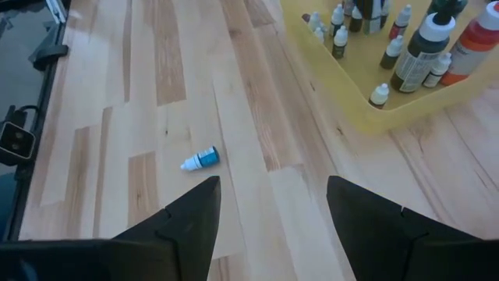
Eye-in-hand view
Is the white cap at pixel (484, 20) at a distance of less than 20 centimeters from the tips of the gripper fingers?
No
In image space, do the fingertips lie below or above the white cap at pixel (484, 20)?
Below
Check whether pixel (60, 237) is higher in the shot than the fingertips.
No
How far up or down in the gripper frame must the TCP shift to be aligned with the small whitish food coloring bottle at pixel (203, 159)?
Down: 7.5 centimeters
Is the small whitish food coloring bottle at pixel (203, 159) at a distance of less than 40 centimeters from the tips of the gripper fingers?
Yes
